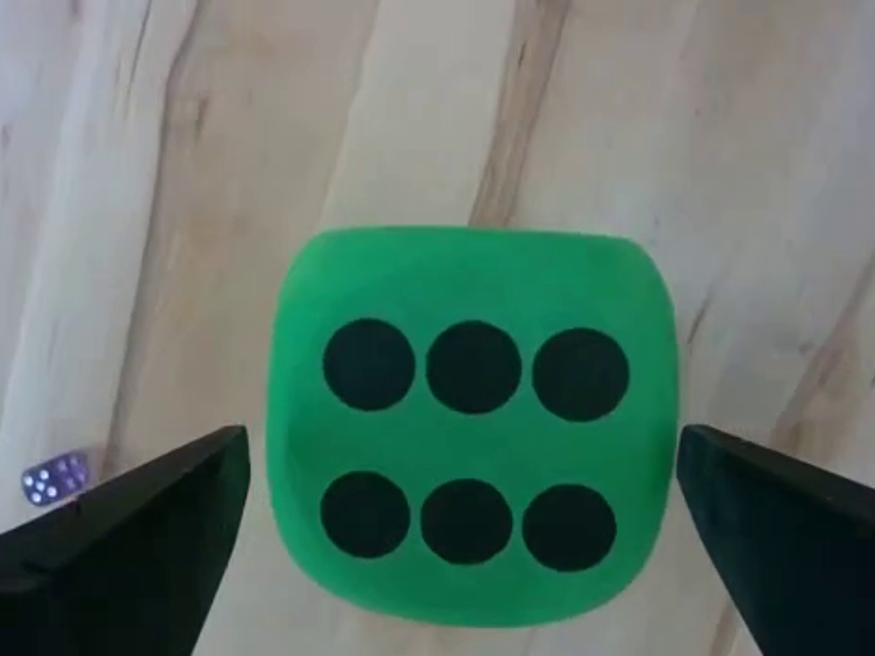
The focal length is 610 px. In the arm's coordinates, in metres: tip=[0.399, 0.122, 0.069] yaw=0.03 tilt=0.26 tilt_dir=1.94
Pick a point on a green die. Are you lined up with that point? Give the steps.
Green die: pixel (468, 442)
Where the gripper would land: (468, 447)
Gap right in the picture: about 0.000 m
Gap up in the picture: about 0.001 m
Picture right, in the arm's axes = (cos(yaw), sin(yaw)) = (cos(0.03), sin(0.03)) = (1.000, 0.030)
Picture up, in the arm's axes = (-sin(yaw), cos(yaw)) = (-0.030, 1.000)
Move = gap right * picture right + gap up * picture up = 0.000 * (1.000, 0.030) + 0.001 * (-0.030, 1.000) = (0.000, 0.001) m
New position = tip + move = (0.399, 0.122) + (0.000, 0.001) = (0.399, 0.123) m
Length of the move = sqrt(0.000^2 + 0.001^2) = 0.001 m
Lined up (within 0.02 m)? 0.001 < 0.02, so yes
